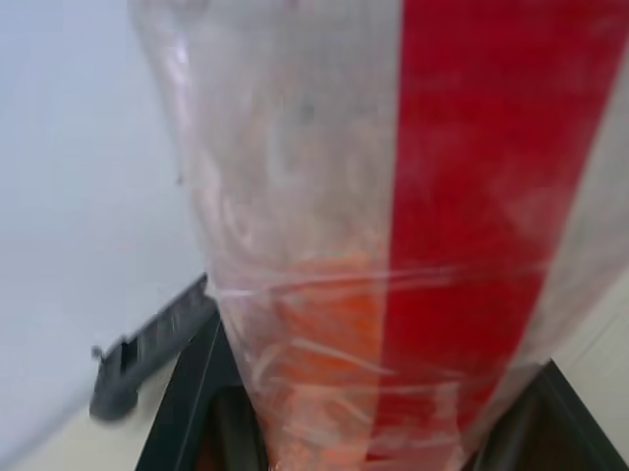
Ranking the spot at pixel 263,416 and the spot at pixel 124,407 by depth, the farther comes out as the spot at pixel 124,407.
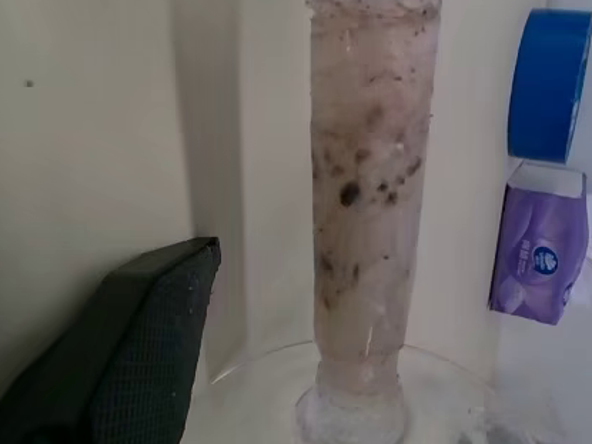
Ranking the spot at pixel 221,96 and the spot at pixel 34,277 by depth, the farther comes out as the spot at pixel 221,96.
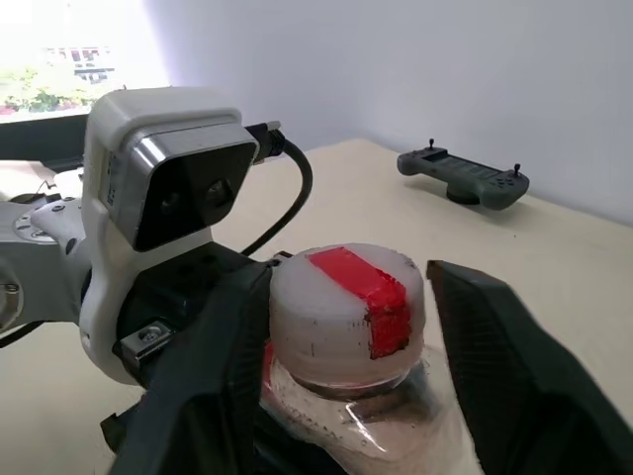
Ranking the spot at pixel 190,99 and the spot at pixel 25,259 by depth, the farther comes out as the spot at pixel 25,259.
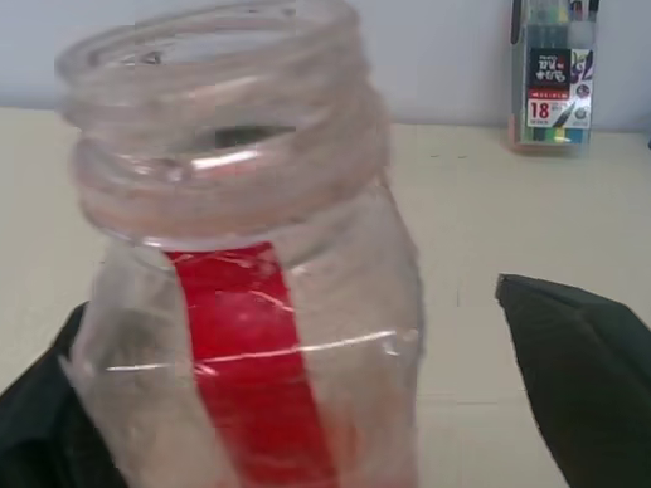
Ranking the spot at pixel 503,35 and the spot at pixel 34,316 by depth, the farther comes out as the spot at pixel 503,35.
